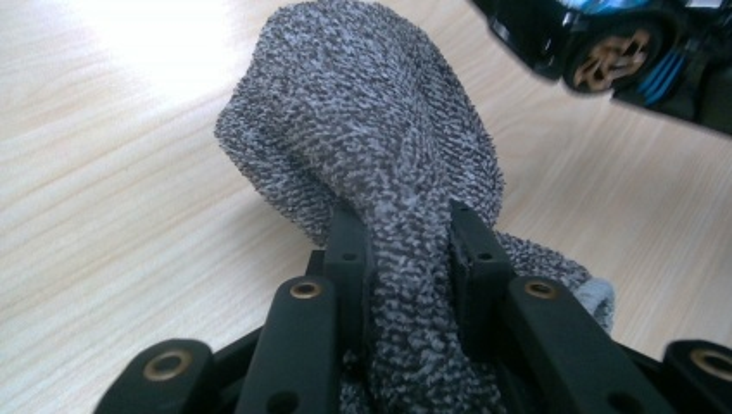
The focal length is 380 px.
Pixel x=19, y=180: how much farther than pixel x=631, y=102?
Just about 5.5cm.
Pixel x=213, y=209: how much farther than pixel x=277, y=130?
Just about 7.0cm.
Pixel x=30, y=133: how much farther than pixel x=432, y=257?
Just about 8.8cm.
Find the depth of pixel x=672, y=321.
Depth: 18.5cm.
